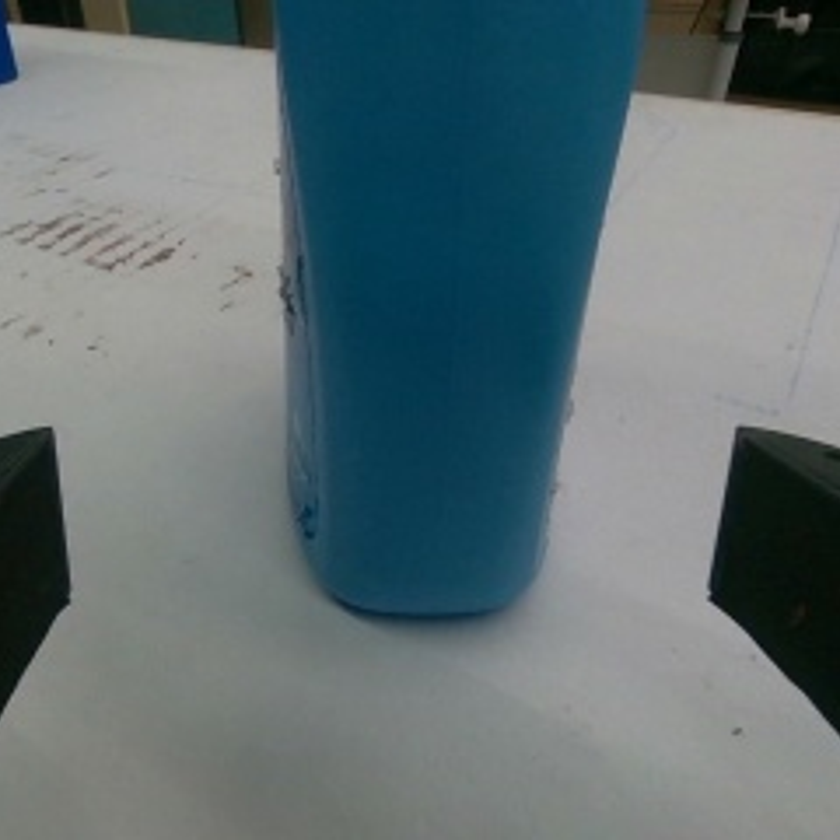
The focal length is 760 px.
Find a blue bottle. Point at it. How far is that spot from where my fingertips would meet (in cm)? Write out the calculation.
Where the fingertips would meet: pixel (381, 463), depth ≈ 11.2 cm
Blue bottle: pixel (453, 96), depth ≈ 8.4 cm
Ahead = object depth - fingertip depth = 8.4 - 11.2 = -2.8 cm
Right of the fingertips ≈ 0.6 cm
Down from the fingertips ≈ -4.2 cm
Distance = √(ahead² + right² + down²) = √((-2.8)² + 0.6² + (-4.2)²) = 5.1 cm
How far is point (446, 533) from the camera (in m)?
0.119
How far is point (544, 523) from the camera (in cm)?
12.5
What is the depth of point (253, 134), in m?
0.364
